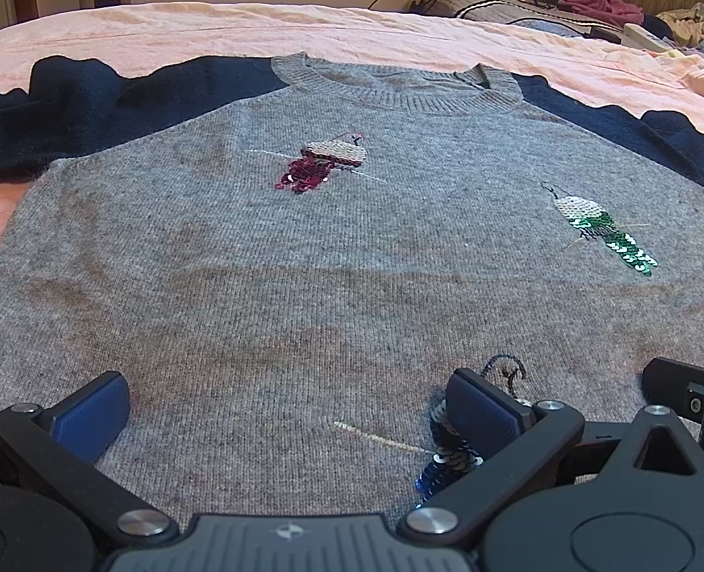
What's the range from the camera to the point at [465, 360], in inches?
6.2 in.

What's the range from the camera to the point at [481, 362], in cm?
15.9 cm.

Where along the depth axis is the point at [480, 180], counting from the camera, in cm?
25.3 cm.

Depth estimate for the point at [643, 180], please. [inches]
11.0 in.

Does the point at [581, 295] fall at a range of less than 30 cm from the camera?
Yes.

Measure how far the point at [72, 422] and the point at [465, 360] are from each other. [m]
0.118 m.

